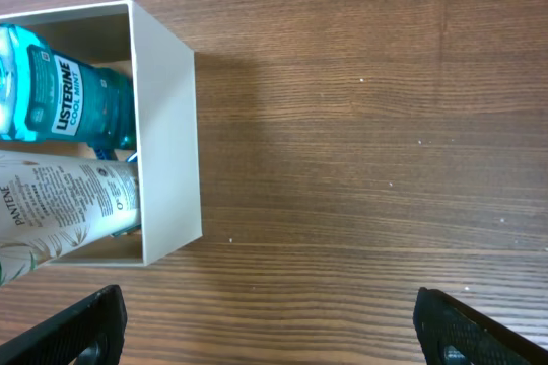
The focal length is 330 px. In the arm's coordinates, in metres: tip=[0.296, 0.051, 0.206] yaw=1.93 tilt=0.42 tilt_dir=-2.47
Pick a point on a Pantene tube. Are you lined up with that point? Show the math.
Pantene tube: at (43, 203)
Going straight down, the gripper lands at: (309, 211)
Error right in the image ≈ -0.136 m
Error up in the image ≈ 0.020 m
Image right, in the arm's axes = (cos(yaw), sin(yaw)) = (cos(1.93), sin(1.93)) = (-0.352, 0.936)
Image up, in the arm's axes = (-sin(yaw), cos(yaw)) = (-0.936, -0.352)
Move = error right × image right + error up × image up = -0.136 × (-0.352, 0.936) + 0.020 × (-0.936, -0.352) = (0.029, -0.134) m
Target = tip + move = (0.296, 0.051) + (0.029, -0.134) = (0.325, -0.083) m
Length of the move = √(0.029² + (-0.134)²) = 0.137 m
Lined up (within 0.02 m)? 0.137 ≥ 0.02, so no
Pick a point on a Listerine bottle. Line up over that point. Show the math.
Listerine bottle: at (36, 96)
Going straight down, the gripper lands at: (309, 211)
Error right in the image ≈ -0.178 m
Error up in the image ≈ 0.086 m
Image right, in the arm's axes = (cos(yaw), sin(yaw)) = (cos(1.93), sin(1.93)) = (-0.352, 0.936)
Image up, in the arm's axes = (-sin(yaw), cos(yaw)) = (-0.936, -0.352)
Move = error right × image right + error up × image up = -0.178 × (-0.352, 0.936) + 0.086 × (-0.936, -0.352) = (-0.018, -0.197) m
Target = tip + move = (0.296, 0.051) + (-0.018, -0.197) = (0.278, -0.146) m
Length of the move = √((-0.018)² + (-0.197)²) = 0.198 m
Lined up already (within 0.02 m)? 0.198 ≥ 0.02, so no
